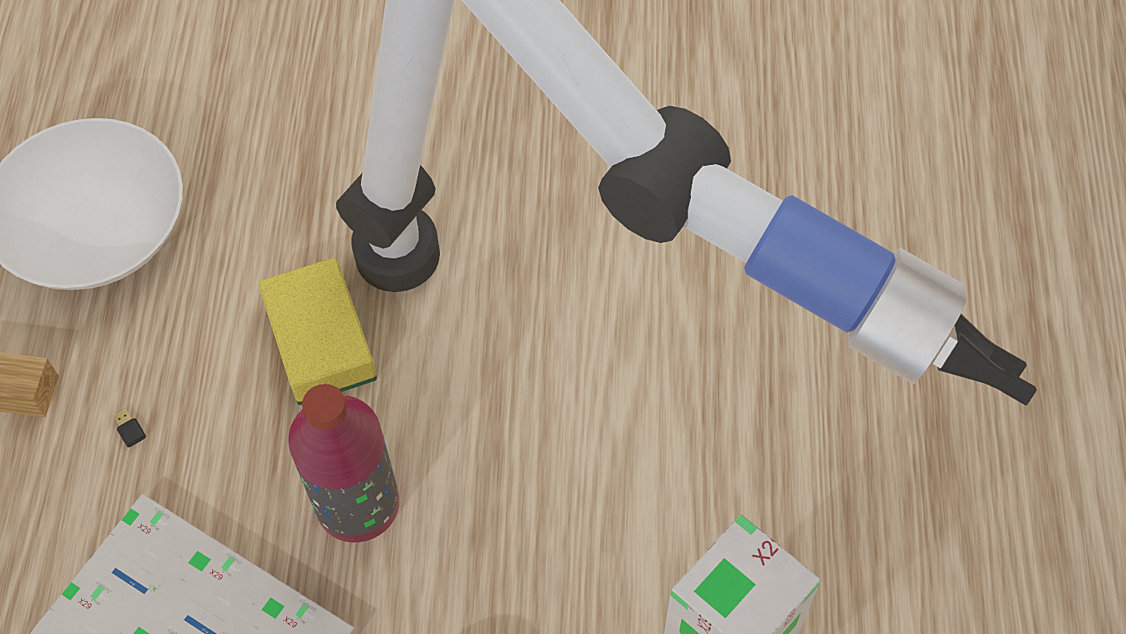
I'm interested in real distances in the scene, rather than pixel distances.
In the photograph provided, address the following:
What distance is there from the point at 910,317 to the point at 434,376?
52.8cm

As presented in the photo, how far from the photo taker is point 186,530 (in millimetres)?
1214

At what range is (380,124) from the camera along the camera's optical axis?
112.1 cm

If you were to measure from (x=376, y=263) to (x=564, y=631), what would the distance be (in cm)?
35.2

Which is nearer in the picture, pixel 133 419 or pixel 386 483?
pixel 386 483

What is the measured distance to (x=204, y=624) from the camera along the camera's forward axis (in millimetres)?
1177

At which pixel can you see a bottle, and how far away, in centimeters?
(344,464), 111.1 centimeters

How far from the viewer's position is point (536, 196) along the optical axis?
4.547 feet

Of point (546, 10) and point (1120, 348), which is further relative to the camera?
point (1120, 348)

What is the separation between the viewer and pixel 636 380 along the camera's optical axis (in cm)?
129.7

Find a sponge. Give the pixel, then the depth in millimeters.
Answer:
[317, 328], 1281 millimeters

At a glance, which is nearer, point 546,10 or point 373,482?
point 546,10

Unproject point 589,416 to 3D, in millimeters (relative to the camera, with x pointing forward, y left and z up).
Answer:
(1281, -22, -83)

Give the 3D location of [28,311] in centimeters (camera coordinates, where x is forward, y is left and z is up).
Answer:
(133.5, 46.3, 0.5)

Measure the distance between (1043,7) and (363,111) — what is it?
0.66 metres

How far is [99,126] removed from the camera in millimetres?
1375

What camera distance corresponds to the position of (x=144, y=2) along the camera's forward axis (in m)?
1.50

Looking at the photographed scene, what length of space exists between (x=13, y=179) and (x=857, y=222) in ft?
2.46

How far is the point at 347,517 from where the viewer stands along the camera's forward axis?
1.18 m
